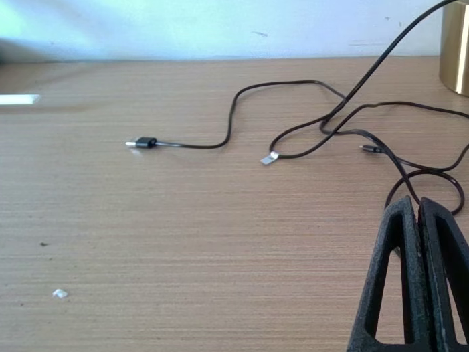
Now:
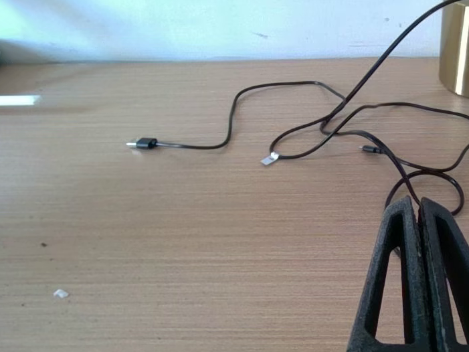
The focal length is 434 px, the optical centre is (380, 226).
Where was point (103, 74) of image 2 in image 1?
[102, 73]
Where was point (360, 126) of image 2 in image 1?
[360, 125]
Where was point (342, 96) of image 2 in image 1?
[342, 95]
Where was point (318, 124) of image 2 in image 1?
[317, 124]
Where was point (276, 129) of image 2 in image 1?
[276, 128]
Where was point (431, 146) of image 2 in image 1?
[432, 145]
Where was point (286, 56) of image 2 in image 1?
[286, 55]
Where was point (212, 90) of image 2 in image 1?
[212, 89]
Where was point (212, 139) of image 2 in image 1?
[212, 138]
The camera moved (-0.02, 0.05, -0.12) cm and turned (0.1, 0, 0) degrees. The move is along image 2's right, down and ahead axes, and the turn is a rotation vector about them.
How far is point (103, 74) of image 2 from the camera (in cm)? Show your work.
Same point in image 1: (102, 73)
Lens distortion: small
Without the rotation = (102, 73) rotated by (-0.1, 0, 0) degrees = (102, 74)
Shift in x = 102 - 103 = -1 px, too small to triangulate
Depth by eye ≈ 58.0 cm
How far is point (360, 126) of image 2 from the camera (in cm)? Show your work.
Same point in image 1: (360, 125)
Lens distortion: small
Without the rotation = (360, 125) rotated by (-0.1, 0, 0) degrees = (360, 126)
Shift in x = 360 - 360 = 0 px, too small to triangulate
Depth by eye ≈ 49.2 cm
